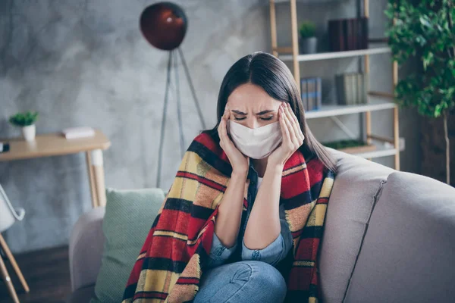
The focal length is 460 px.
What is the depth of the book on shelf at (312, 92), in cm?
304.5
